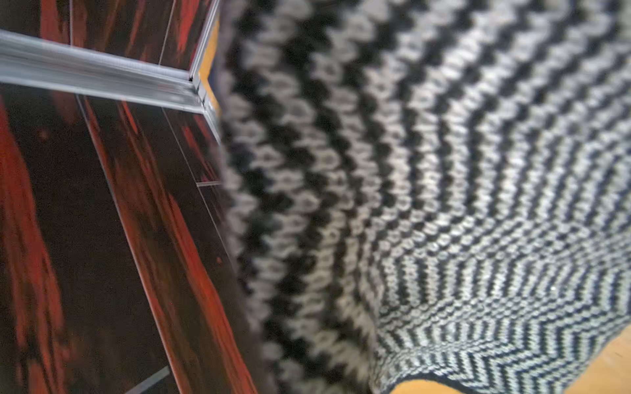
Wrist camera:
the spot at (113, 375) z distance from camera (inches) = 9
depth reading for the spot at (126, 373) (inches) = 9
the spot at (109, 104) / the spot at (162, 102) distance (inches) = 3
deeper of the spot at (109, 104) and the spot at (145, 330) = spot at (109, 104)
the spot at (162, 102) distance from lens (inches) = 16
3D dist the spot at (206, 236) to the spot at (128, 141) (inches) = 7
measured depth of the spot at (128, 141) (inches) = 13
